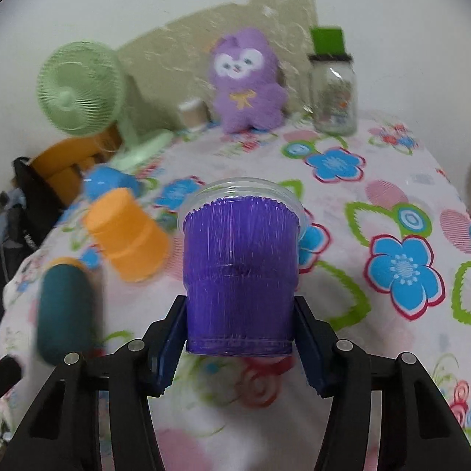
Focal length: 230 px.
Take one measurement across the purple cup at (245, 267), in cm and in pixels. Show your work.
Physical span ≈ 5.3 cm
Opposite edges: (183, 266), (298, 268)
Span in pixels = √((298 - 183)² + (268 - 266)²) = 115 px
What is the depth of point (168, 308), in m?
0.188
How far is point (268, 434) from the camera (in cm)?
10.6
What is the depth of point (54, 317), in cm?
14.4
